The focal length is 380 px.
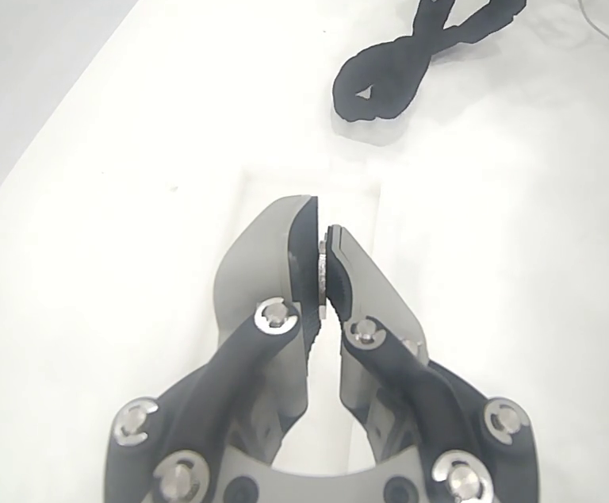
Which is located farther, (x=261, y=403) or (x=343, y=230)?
(x=343, y=230)

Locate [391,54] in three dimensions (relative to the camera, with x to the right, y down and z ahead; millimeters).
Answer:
(81, -184, 339)

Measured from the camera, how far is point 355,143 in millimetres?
376

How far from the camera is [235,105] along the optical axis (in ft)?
1.350

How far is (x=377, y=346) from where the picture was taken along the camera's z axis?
0.286 feet

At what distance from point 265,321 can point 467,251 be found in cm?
27.8

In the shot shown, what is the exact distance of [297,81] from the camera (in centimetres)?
41.4

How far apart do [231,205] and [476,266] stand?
0.754ft

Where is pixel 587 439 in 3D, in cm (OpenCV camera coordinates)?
(20.6, 13.8, 26.2)

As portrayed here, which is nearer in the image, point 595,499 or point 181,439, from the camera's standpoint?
point 181,439

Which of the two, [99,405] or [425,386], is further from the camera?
[99,405]

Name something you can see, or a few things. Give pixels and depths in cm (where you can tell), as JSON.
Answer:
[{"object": "black sleeved chain", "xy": [441, 46]}, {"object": "thin metal key", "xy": [323, 276], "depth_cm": 11.7}, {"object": "white foam tray", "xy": [357, 197], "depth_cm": 35.4}]

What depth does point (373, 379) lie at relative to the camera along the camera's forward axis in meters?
0.083

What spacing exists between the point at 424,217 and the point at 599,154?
18.9 centimetres

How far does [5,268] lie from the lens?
1.211 ft

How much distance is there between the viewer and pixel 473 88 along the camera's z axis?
0.384m

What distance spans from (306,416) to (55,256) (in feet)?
0.912

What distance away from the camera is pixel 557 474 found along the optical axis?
0.846 ft
